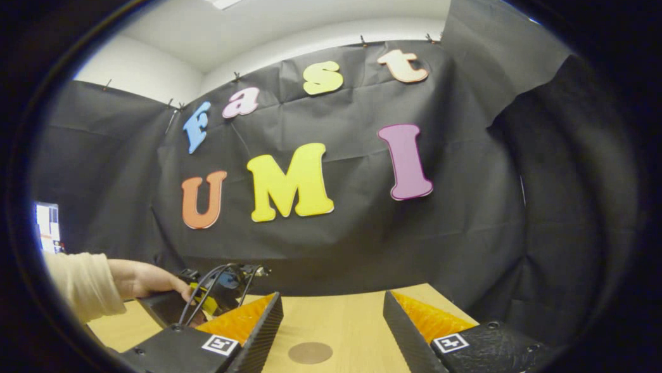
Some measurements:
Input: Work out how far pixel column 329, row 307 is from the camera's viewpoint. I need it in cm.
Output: The range from the camera to pixel column 329, row 307 is 54.4 cm.
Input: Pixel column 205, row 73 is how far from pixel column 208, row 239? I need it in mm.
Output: The segment joining pixel column 208, row 239 and pixel column 205, row 73 has a length of 2109 mm.
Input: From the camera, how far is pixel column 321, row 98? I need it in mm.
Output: The estimated depth of pixel column 321, row 98 from the camera is 924 mm.
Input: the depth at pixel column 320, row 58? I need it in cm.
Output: Pixel column 320, row 58 appears at a camera distance of 102.3 cm.
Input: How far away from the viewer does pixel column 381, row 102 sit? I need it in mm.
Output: The estimated depth of pixel column 381, row 102 from the camera is 816 mm.
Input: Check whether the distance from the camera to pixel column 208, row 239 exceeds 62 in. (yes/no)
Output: No.
